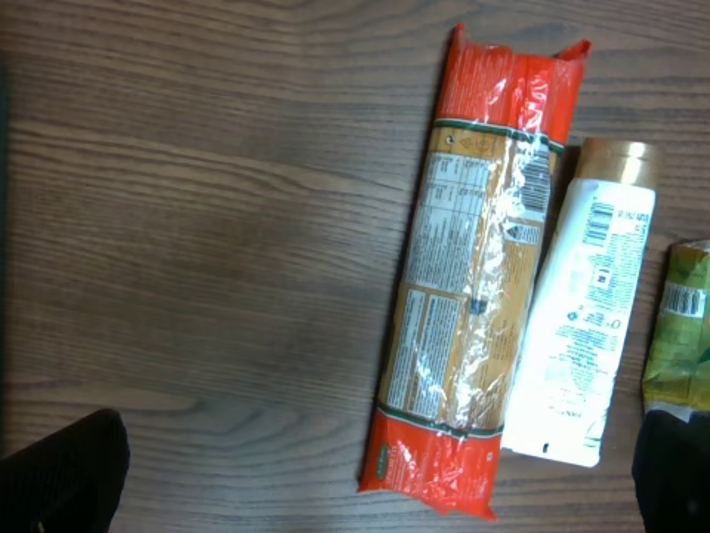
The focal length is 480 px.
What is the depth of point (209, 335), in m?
0.319
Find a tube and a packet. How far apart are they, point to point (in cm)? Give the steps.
Tube: pixel (585, 290), depth ≈ 29.6 cm
Packet: pixel (509, 91), depth ≈ 27.7 cm
Gap across the image ≈ 12.7 cm
Depth gap = 29.6 − 27.7 = 1.9 cm
Distance = √(gap across the image² + depth gap²) = √(12.7² + 1.9²) = 12.8 cm
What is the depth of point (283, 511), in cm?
33.3
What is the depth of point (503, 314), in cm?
29.2
